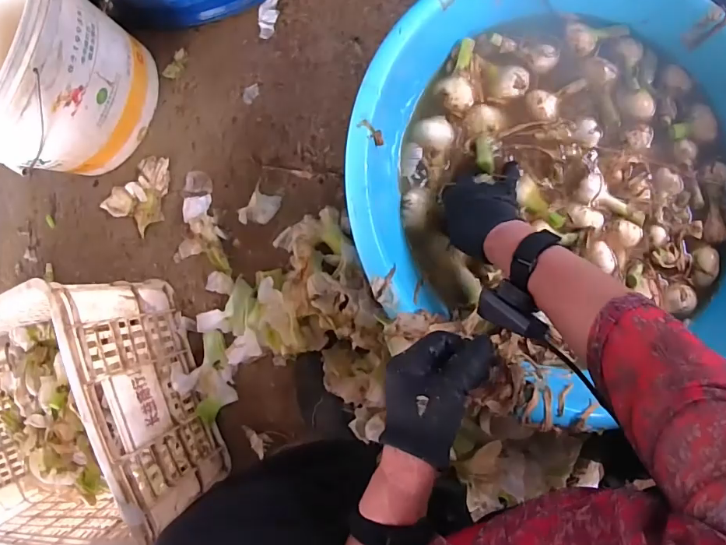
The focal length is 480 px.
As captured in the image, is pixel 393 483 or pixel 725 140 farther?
pixel 725 140

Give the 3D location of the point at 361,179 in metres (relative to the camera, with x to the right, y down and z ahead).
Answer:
(-0.003, -0.093, 0.479)

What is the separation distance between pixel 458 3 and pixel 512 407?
0.443 meters

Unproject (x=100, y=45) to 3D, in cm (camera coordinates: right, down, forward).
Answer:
(-38.5, -30.5, 54.8)

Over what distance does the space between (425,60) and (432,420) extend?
41.2 centimetres

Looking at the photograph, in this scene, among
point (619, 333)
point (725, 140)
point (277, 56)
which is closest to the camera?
point (619, 333)

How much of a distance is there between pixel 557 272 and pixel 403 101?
27.6 cm

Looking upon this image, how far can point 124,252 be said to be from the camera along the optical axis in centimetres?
74.6

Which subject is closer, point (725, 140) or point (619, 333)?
point (619, 333)

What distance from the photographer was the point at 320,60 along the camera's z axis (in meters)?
0.680

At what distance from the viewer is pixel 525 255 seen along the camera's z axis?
409mm

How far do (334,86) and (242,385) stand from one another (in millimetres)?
475

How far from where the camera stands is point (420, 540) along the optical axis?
0.306 metres

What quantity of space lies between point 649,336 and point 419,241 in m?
0.317

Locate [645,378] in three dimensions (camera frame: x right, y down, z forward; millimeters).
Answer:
(185, 74, 274)

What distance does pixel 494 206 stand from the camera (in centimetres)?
49.5

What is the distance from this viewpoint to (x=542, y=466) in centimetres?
57.5

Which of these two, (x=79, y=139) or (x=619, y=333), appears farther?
(x=79, y=139)

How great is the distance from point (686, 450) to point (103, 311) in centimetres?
61.3

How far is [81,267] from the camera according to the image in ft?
2.513

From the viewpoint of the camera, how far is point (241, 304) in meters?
0.693

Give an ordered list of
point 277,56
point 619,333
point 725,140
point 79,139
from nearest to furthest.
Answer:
point 619,333, point 725,140, point 79,139, point 277,56

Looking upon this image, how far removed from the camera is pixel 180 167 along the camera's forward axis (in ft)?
2.362
